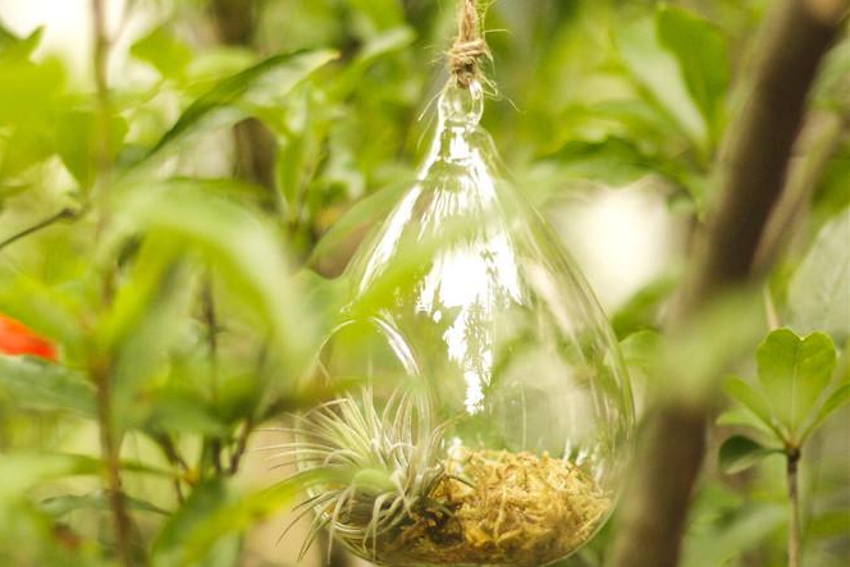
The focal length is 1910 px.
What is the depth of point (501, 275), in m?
0.63
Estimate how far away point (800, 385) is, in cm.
67.2
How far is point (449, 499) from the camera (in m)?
0.62
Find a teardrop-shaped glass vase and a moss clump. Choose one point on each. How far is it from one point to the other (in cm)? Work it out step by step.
Teardrop-shaped glass vase: pixel (469, 379), depth ~ 62.4 cm
Moss clump: pixel (496, 516), depth ~ 61.3 cm
Offset in the image plane ~ 4.4 cm
Depth offset = 62.4 - 61.3 = 1.1 cm
Straight-line distance = sqrt(offset in the image plane**2 + depth offset**2) = sqrt(4.4**2 + 1.1**2) = 4.5 cm
